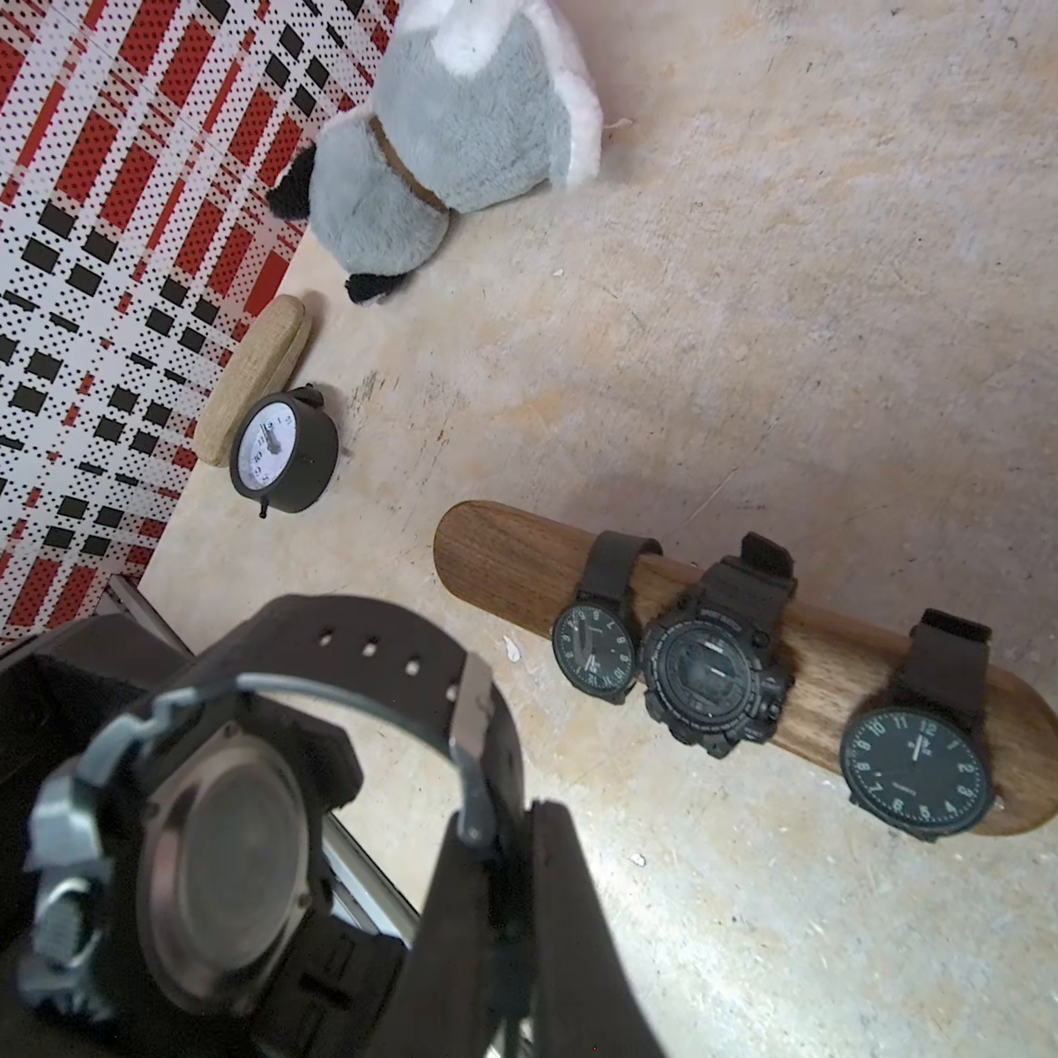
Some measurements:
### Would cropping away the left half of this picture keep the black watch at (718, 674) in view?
yes

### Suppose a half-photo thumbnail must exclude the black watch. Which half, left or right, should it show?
left

